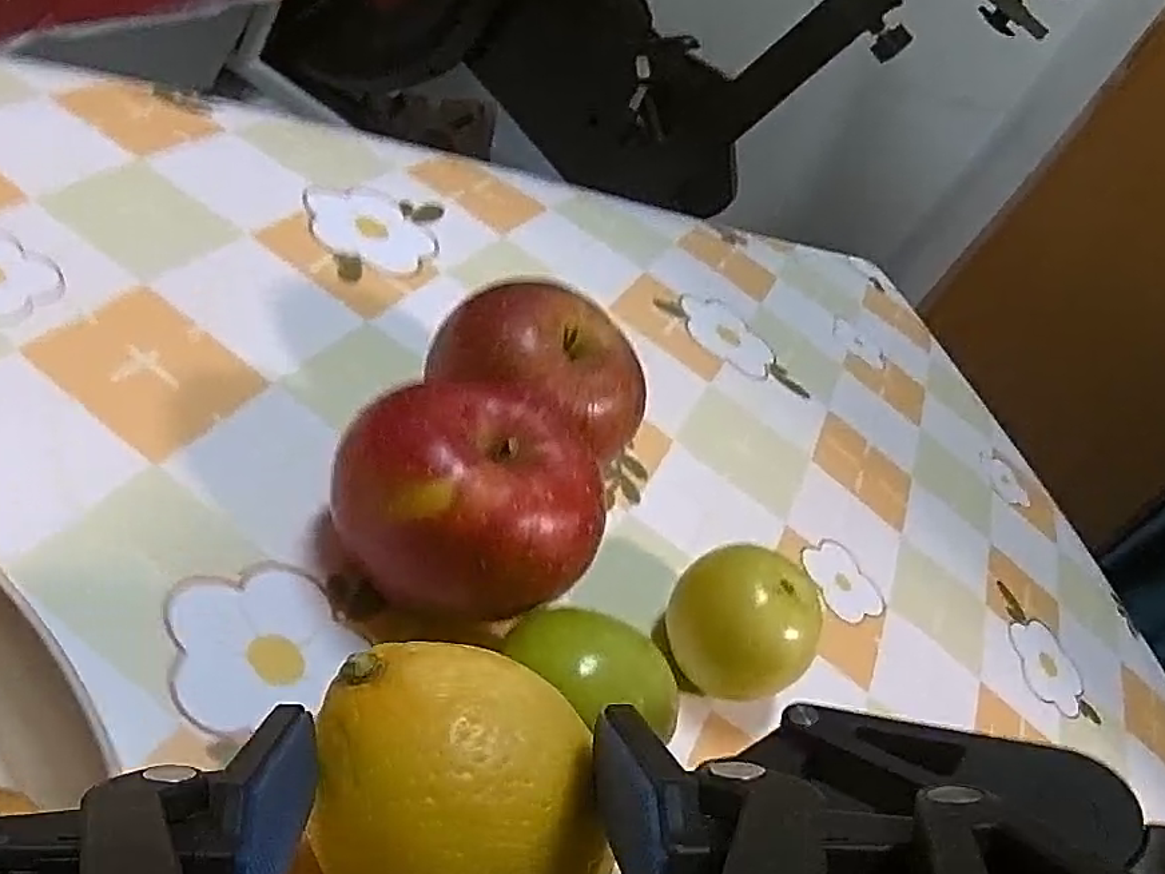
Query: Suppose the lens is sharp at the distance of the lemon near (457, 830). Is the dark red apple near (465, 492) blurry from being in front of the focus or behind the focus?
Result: Behind the focus.
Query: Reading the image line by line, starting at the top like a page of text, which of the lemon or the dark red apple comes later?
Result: The lemon.
